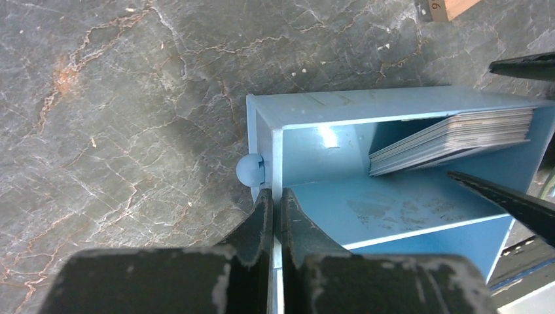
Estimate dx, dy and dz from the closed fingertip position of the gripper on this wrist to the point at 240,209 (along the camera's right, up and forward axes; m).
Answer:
(-0.030, -0.021, 0.067)

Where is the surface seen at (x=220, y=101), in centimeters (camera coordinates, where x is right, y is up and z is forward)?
(-3.8, 3.6, 17.7)

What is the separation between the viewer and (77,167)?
0.171 meters

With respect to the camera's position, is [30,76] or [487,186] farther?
[487,186]

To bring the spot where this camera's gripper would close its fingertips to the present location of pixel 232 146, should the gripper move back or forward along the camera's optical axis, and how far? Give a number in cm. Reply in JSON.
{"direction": "forward", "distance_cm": 4.3}

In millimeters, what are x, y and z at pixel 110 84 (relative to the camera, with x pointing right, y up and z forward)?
(-96, 41, 157)

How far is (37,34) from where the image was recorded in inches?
5.50

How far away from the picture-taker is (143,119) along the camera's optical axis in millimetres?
170

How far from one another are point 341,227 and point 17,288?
0.226 m

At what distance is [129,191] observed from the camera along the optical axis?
18.7cm

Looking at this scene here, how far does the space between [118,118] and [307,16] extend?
0.419 ft

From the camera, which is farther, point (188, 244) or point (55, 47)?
point (188, 244)

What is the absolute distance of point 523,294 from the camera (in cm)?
40.4

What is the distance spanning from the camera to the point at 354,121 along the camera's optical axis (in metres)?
0.125

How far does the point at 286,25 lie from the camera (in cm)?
16.8

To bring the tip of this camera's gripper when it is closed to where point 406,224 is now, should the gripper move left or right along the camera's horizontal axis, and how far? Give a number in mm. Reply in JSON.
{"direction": "right", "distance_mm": 76}

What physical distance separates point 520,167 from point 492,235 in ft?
0.185

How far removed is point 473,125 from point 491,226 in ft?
0.330

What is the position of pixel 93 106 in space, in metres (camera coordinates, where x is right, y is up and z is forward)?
(-0.107, 0.029, 0.160)

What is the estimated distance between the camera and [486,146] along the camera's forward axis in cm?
15.8

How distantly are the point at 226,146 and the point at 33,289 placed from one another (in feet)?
0.563

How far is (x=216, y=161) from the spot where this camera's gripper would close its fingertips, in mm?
64

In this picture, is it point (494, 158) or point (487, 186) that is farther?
point (494, 158)

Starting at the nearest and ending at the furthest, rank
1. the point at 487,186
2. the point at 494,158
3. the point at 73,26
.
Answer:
the point at 73,26 → the point at 487,186 → the point at 494,158

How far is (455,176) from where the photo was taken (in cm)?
18.6

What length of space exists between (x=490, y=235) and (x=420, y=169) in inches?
2.59

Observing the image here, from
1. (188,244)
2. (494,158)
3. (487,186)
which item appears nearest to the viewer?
(487,186)
